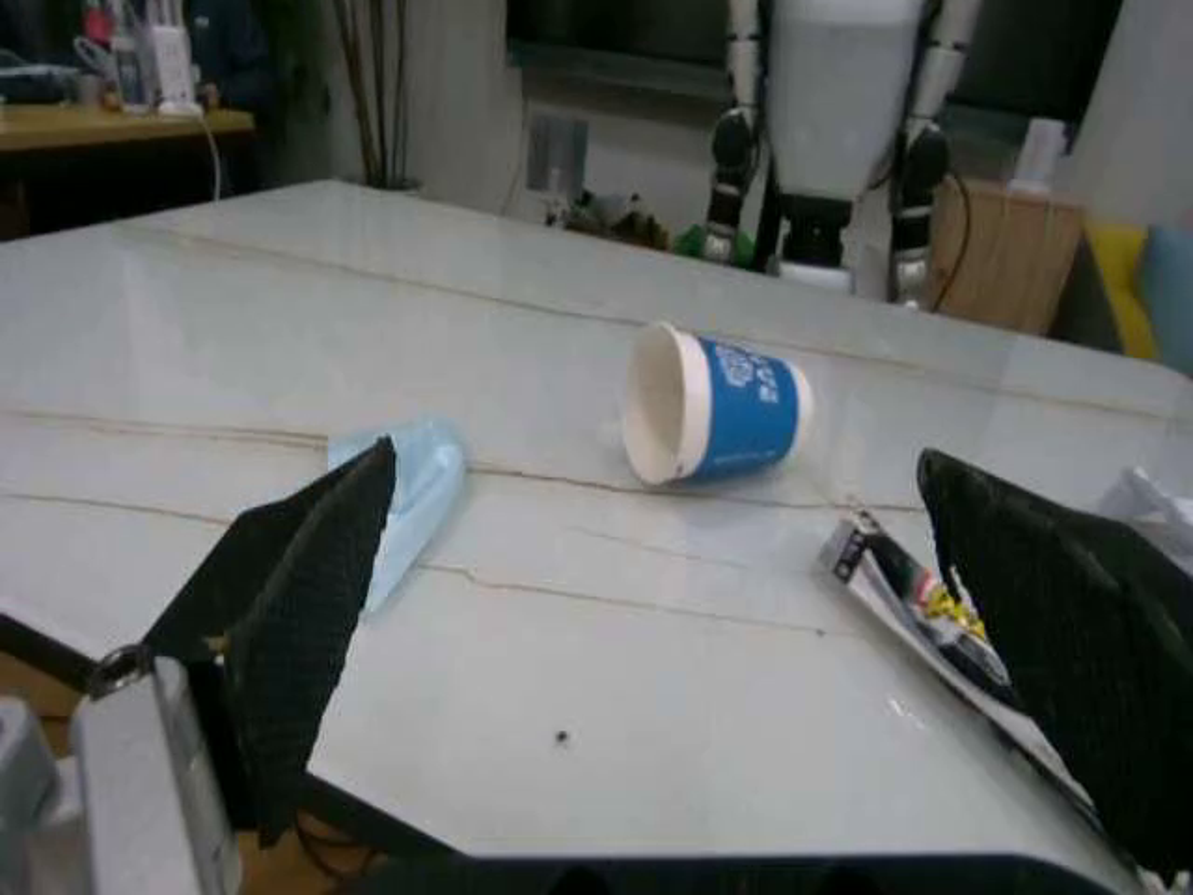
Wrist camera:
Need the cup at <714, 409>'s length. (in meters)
Best guess, 0.129 m.
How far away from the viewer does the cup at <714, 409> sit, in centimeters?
Estimated at 38.5 cm.
